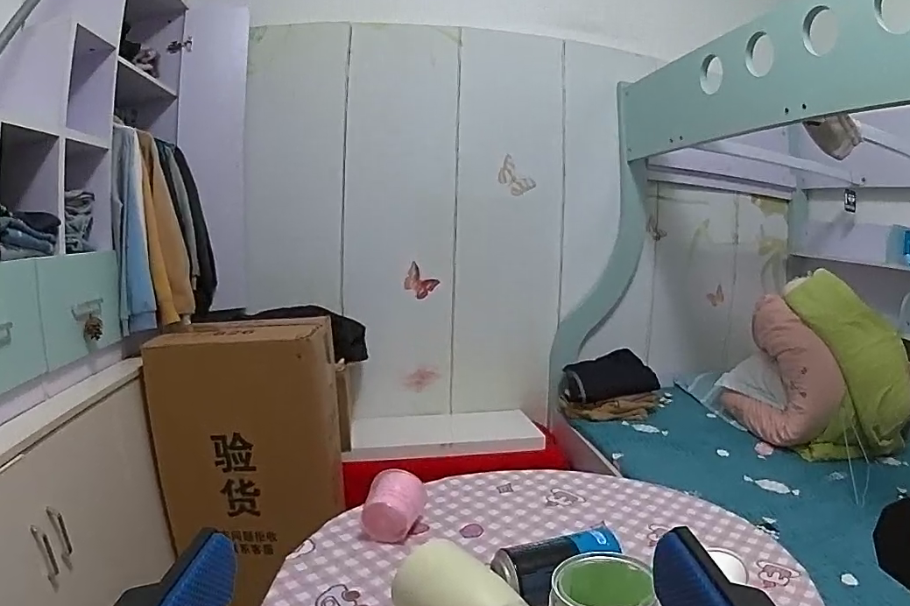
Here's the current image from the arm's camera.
Q: To get to the cream cup at <462, 602>, what vertical direction in the photo does the pink cup at <393, 505> need to move in?
A: down
Q: Across the image, toward the cardboard box at <247, 448>, which way does the pink cup at <393, 505> need to go? Left or right?
A: left
Q: Based on the image, is the pink cup at <393, 505> more than 0.1 metres across?
A: No
Q: How does the pink cup at <393, 505> compare with the cream cup at <462, 602> in distance from the camera? Answer closer or farther.
A: farther
Q: Is the cream cup at <462, 602> a place that the cardboard box at <247, 448> reaches by moving closer to the camera or farther from the camera?
A: closer
Q: Imagine someone sliding the cream cup at <462, 602> over to the cardboard box at <247, 448>. Right or left, in the image?
A: left
